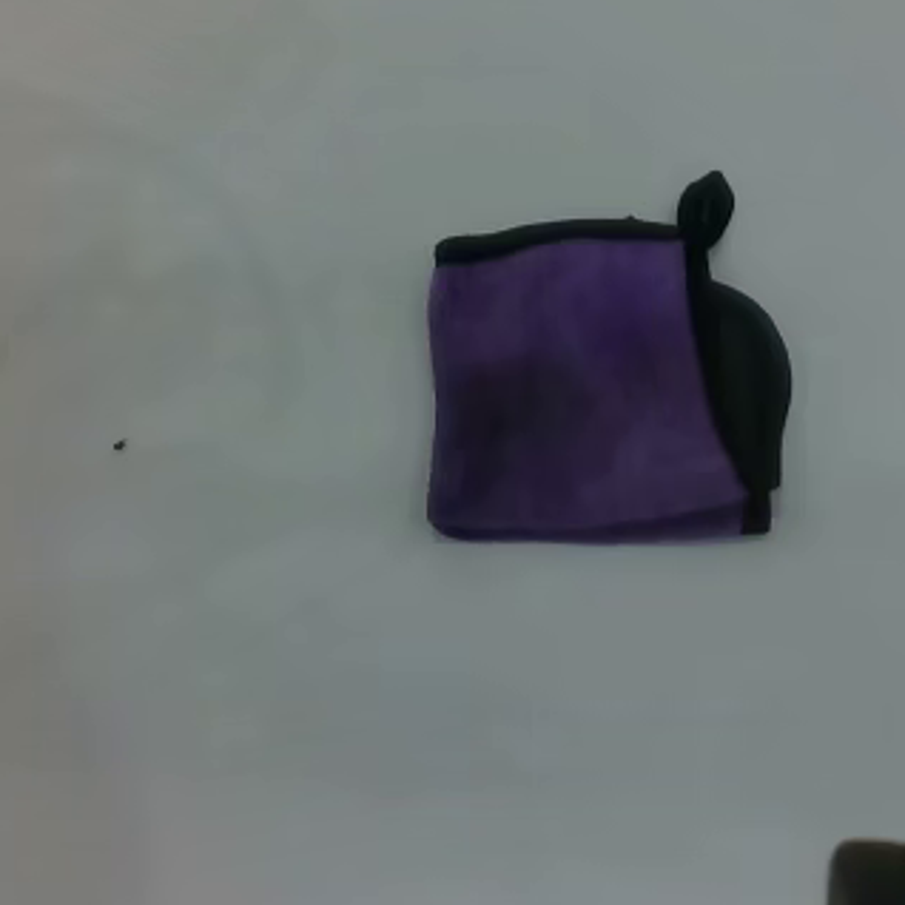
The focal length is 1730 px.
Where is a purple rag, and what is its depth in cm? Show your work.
Location: (607, 379)
Edge pixels: (434, 358), (786, 358)
Size in pixels = 786 - 434 = 352 px
Actual size ≈ 12.0 cm
Distance from the camera = focal length · actual size / size in pixels = 1730 · 12.0 / 352 = 59.0 cm
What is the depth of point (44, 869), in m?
0.50
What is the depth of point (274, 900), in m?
0.50
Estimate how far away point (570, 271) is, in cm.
59.9
